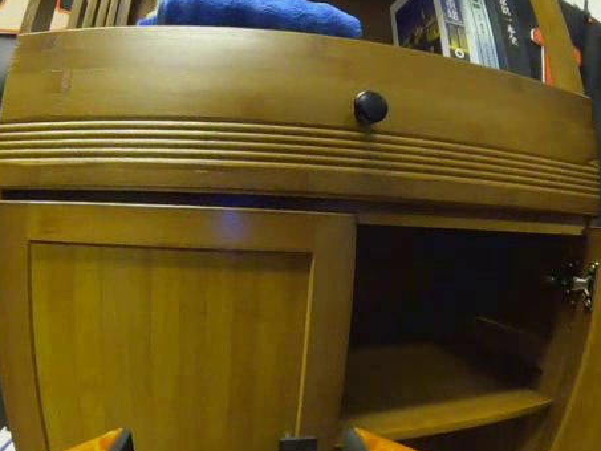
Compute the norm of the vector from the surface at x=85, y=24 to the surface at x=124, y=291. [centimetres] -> 39.8
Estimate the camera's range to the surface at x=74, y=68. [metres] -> 0.252
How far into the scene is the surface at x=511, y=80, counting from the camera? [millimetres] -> 334
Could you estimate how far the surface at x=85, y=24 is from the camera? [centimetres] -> 42.4
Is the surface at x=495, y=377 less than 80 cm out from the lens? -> yes
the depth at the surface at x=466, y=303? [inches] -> 22.7
